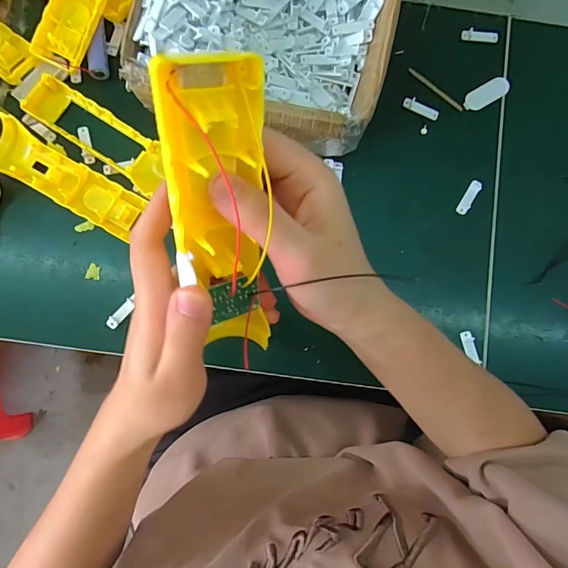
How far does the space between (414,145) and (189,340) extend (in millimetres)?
316

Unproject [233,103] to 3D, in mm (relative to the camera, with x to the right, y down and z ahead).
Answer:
(-20, -72, 154)

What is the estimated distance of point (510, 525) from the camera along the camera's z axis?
8.89 inches

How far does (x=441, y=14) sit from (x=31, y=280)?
0.488m

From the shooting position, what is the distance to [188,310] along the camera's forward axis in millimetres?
176

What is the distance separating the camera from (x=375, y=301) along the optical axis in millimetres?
202

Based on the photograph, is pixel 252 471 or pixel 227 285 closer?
pixel 227 285

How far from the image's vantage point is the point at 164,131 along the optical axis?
5.82 inches

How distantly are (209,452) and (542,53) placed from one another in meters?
0.528

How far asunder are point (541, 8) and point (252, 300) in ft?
1.519

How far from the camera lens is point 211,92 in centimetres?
14.9

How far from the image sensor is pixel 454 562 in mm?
218

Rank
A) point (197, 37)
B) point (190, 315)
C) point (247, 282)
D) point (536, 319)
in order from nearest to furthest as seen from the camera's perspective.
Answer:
1. point (190, 315)
2. point (247, 282)
3. point (197, 37)
4. point (536, 319)

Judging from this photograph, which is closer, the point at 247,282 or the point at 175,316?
the point at 175,316

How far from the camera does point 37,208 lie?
0.355m

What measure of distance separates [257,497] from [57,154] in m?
0.349

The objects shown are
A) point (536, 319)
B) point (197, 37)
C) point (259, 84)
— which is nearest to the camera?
point (259, 84)

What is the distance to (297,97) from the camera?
338 millimetres

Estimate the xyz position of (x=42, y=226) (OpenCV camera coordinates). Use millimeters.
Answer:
(-224, -53, 357)

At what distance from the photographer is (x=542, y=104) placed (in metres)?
0.384

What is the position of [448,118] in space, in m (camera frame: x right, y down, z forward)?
(0.166, -0.167, 0.389)

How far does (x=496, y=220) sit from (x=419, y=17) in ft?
0.741

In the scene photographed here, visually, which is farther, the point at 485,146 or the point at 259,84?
the point at 485,146
